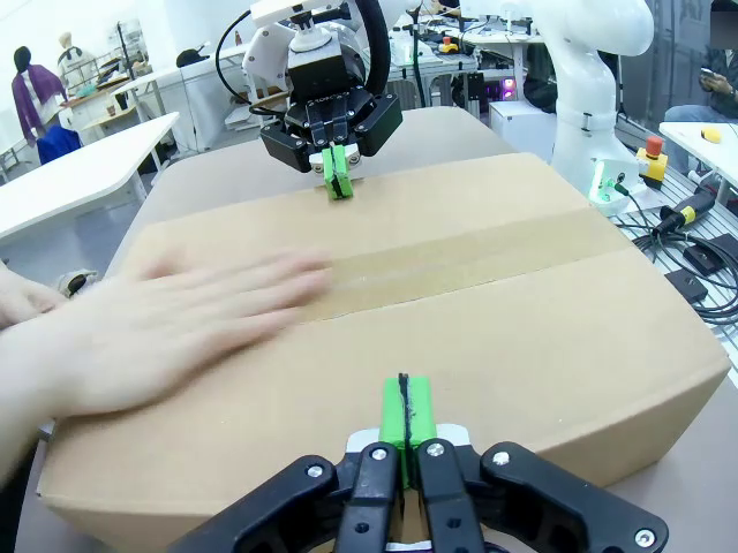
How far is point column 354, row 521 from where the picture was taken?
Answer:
81 millimeters
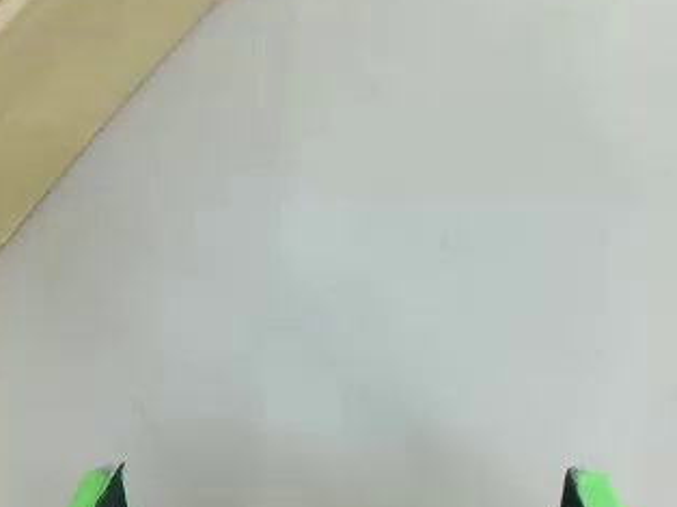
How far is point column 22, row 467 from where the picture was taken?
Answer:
234 millimeters
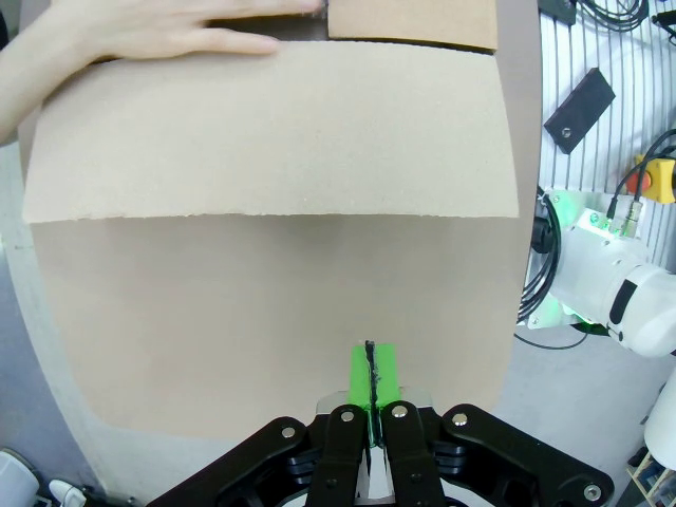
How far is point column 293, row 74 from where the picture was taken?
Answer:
227 millimeters
